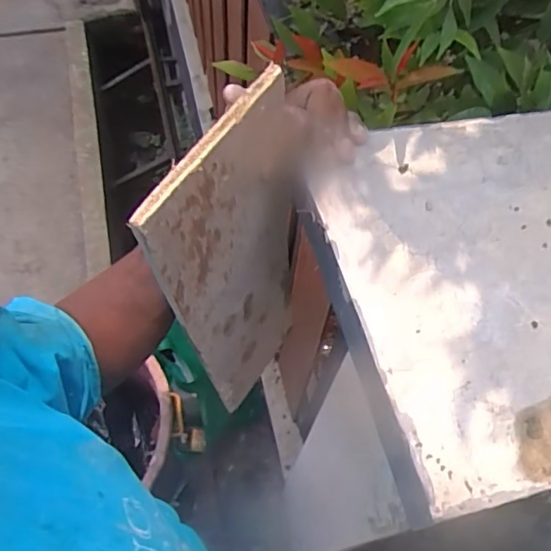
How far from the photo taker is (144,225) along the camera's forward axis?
24.9 centimetres

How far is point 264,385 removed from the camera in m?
1.328

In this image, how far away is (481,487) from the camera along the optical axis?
24.9 cm

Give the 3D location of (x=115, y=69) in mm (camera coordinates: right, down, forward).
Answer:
(-764, -987, 2577)

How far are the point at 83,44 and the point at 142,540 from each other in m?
2.631

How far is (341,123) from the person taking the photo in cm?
33.1

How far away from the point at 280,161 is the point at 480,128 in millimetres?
141

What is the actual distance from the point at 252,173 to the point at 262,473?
1188 mm

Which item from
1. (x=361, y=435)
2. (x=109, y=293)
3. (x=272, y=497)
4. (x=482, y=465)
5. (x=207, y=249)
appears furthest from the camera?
(x=272, y=497)

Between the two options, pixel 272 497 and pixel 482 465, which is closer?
pixel 482 465

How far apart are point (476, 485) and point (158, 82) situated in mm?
2568

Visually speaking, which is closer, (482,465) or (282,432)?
(482,465)

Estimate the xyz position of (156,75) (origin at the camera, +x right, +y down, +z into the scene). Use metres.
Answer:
(-0.561, -0.938, 2.526)

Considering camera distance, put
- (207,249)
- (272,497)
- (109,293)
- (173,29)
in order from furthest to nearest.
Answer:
(173,29) → (272,497) → (109,293) → (207,249)

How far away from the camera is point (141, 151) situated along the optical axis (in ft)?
8.574

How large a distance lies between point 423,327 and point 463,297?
0.031m

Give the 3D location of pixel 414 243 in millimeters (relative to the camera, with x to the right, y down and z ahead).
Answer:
(81, -19, 313)

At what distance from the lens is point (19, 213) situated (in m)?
2.083

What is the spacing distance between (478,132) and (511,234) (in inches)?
3.18

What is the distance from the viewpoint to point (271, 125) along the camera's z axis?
0.309 metres

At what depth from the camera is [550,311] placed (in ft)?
0.975

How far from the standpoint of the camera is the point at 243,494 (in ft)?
4.467
